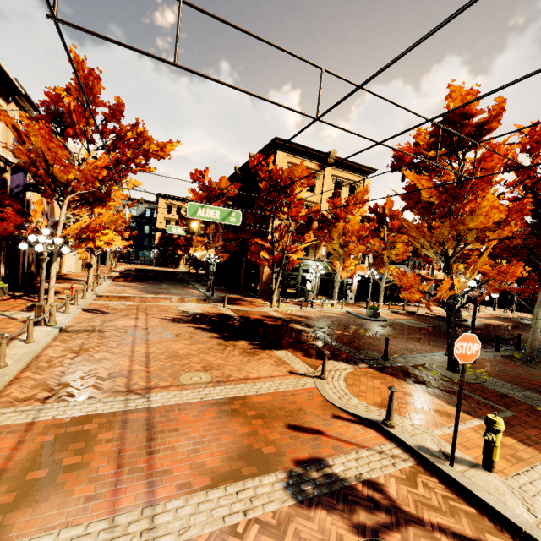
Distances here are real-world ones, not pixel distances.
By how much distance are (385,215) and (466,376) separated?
19.1 meters

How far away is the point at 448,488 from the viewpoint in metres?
4.54

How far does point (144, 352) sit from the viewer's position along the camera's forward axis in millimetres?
9156

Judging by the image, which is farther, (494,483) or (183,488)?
(494,483)

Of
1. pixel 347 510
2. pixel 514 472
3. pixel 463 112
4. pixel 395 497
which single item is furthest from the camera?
pixel 463 112

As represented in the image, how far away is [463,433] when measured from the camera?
237 inches

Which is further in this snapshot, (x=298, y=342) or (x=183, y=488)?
(x=298, y=342)

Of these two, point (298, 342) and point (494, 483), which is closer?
point (494, 483)

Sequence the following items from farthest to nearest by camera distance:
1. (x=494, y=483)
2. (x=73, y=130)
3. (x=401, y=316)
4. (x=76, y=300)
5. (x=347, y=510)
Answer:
(x=401, y=316) → (x=76, y=300) → (x=73, y=130) → (x=494, y=483) → (x=347, y=510)

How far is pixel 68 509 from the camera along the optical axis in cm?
350

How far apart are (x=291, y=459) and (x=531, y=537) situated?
3.37m

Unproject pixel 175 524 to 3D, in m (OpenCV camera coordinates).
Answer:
(-1.21, 3.24, 3.45)

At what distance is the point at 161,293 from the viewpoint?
866 inches

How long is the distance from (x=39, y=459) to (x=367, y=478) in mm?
5288

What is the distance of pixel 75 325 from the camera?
11.2m

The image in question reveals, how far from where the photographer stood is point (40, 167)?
12.6m

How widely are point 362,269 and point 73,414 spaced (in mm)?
21702

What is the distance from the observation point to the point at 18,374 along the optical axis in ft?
22.4

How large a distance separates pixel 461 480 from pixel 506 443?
226 cm

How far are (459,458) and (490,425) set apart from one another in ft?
3.01

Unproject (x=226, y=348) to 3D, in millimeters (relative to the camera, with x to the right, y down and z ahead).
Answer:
(-1696, 2988, 10336)

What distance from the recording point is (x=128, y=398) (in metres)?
6.21

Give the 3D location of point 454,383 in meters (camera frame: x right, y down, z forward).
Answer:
(6.05, 3.72, 8.91)
